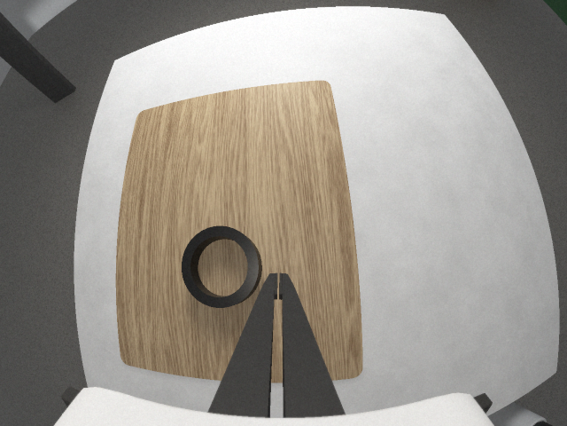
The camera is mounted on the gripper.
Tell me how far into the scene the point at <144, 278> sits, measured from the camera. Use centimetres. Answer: 33.3 cm
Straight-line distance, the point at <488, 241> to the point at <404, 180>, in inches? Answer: 6.6 in
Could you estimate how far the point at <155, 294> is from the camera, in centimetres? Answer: 32.6 cm
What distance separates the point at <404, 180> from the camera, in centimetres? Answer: 33.4 cm
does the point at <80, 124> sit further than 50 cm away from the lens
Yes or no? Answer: yes
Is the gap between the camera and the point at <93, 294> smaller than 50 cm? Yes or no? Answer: yes
